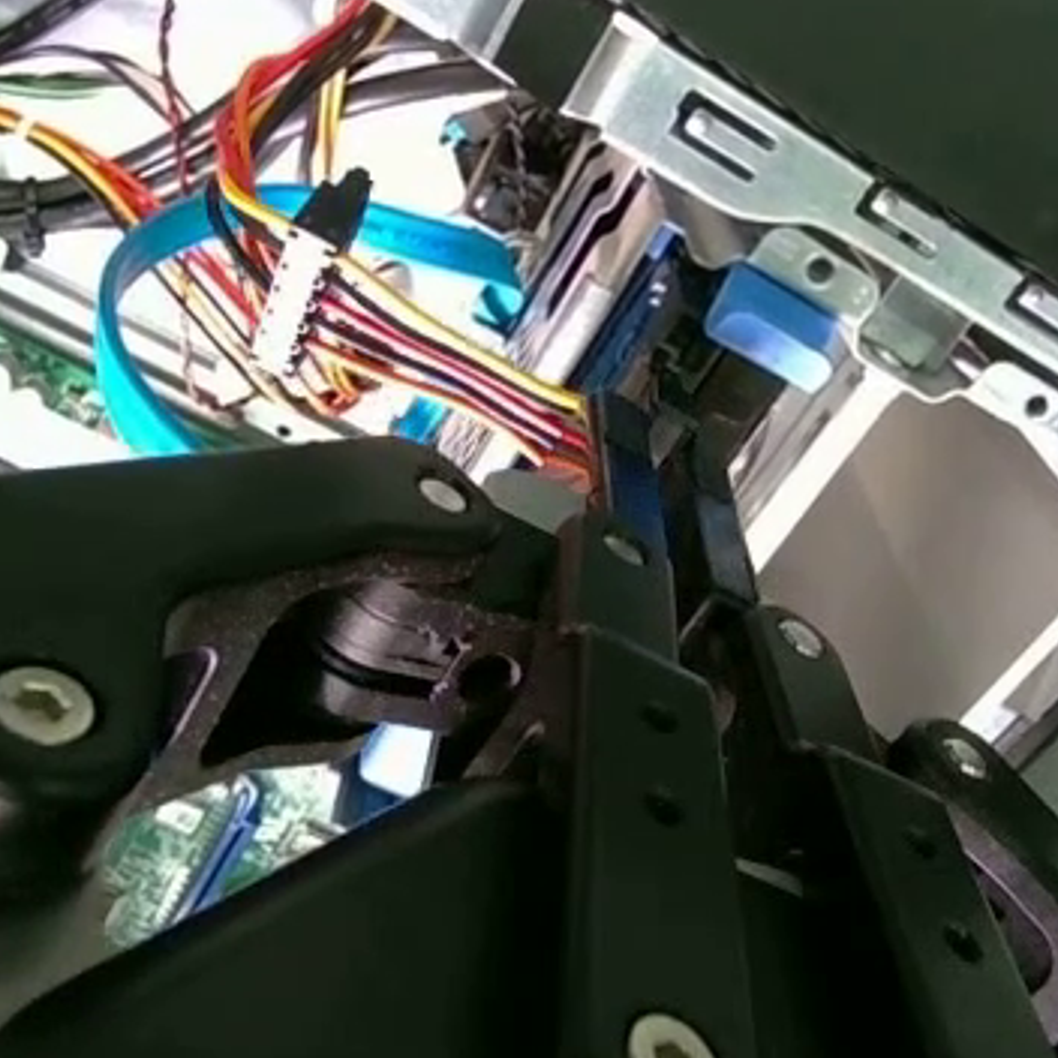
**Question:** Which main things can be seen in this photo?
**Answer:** Black gripper, coloured wires, blue cable, white connector, green circuit board, slotted metal bracket, blue tab

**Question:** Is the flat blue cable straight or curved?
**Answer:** Curved into a loop

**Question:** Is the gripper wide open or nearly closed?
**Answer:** Nearly closed

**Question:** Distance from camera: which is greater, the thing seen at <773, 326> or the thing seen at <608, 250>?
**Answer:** thing seen at <608, 250>

